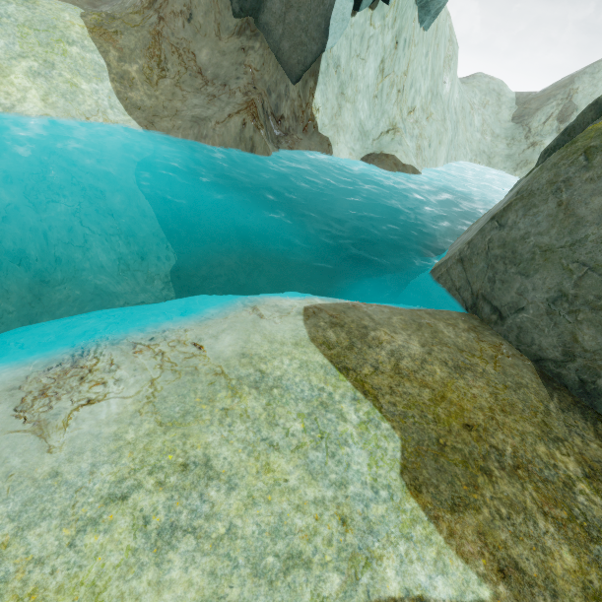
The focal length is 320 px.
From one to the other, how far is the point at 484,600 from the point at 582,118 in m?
16.2

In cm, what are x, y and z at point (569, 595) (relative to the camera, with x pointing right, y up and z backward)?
(337, -370, -392)

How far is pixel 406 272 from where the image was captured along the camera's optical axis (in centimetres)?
1490

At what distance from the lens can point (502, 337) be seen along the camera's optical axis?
8.09m

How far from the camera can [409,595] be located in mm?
3509

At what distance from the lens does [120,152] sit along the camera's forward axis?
550 inches

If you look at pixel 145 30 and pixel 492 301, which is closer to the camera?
pixel 492 301

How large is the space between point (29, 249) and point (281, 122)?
13.7 m

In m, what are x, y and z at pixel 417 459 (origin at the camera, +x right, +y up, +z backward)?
(1.79, -2.45, -4.83)

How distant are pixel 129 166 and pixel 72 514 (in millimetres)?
14432

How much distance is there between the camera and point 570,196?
22.9ft

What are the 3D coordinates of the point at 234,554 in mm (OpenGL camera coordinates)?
(-723, -2771, -3403)

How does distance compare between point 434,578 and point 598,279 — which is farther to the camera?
point 598,279

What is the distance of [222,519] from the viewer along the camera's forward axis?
11.9 ft

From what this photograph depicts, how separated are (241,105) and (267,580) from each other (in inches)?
693

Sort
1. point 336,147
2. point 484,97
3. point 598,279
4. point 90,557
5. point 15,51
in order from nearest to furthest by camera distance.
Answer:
1. point 90,557
2. point 598,279
3. point 15,51
4. point 336,147
5. point 484,97

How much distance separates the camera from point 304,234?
1768 cm

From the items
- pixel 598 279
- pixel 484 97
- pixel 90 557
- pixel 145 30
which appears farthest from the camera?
pixel 484 97

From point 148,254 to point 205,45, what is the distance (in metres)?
11.6

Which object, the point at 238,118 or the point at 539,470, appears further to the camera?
the point at 238,118

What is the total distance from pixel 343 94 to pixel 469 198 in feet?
62.0

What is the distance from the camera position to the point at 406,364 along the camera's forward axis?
642 centimetres

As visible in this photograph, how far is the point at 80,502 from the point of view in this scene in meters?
3.41
